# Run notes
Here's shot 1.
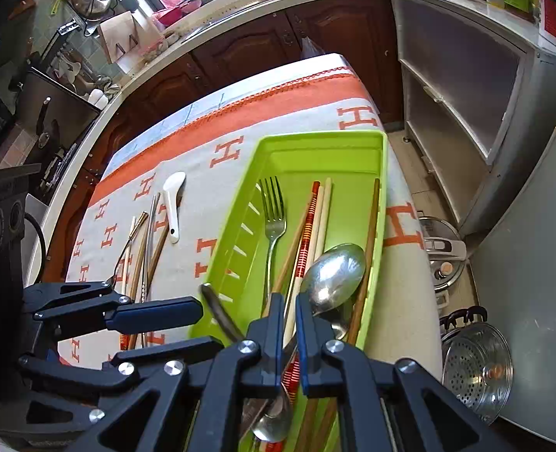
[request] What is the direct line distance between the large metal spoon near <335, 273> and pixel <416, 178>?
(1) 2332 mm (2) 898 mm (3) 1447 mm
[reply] 2
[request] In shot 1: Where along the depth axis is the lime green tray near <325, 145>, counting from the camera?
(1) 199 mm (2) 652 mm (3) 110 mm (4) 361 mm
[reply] 1
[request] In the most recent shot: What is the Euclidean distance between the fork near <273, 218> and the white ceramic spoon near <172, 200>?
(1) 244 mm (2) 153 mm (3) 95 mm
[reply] 2
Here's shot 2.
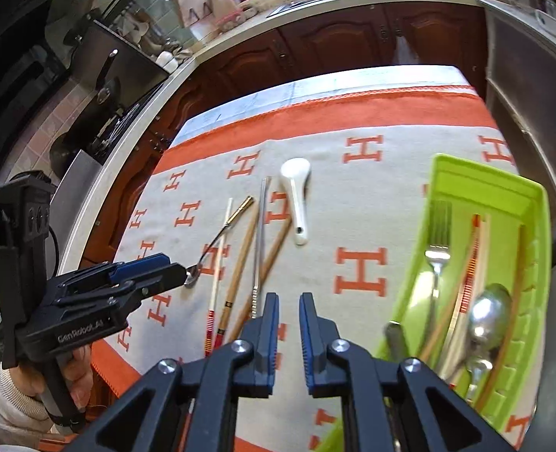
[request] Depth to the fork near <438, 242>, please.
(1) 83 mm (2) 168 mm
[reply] 2
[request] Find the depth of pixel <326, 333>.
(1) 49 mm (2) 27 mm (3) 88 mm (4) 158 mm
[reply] 3
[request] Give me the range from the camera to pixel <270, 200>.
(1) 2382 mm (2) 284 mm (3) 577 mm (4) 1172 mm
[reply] 2
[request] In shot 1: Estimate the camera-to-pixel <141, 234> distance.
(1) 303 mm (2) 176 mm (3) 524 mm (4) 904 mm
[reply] 1
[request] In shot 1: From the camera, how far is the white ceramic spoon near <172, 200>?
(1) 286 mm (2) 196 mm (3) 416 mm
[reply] 1
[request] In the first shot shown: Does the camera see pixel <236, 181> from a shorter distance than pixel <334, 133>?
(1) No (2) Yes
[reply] 1
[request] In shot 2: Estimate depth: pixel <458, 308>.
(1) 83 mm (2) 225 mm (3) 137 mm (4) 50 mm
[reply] 3
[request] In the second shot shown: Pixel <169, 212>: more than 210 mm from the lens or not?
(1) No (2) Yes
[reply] 2
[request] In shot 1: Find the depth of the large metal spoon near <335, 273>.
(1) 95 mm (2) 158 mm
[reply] 2
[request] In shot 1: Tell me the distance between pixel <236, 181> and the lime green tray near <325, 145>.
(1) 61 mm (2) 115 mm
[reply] 2
